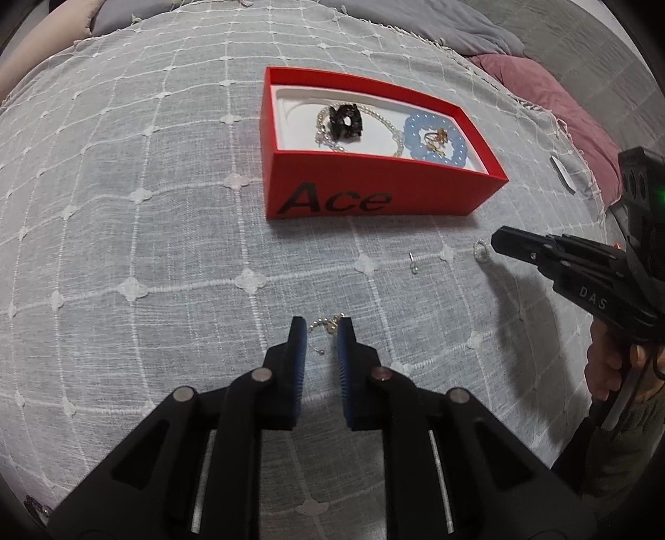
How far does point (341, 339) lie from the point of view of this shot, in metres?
approximately 0.102 metres
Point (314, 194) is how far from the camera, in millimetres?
approximately 140 millimetres
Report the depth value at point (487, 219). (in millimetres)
approximately 208 millimetres
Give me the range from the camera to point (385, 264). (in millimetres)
approximately 163 millimetres
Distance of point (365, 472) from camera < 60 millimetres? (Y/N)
N
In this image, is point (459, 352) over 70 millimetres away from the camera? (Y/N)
Y
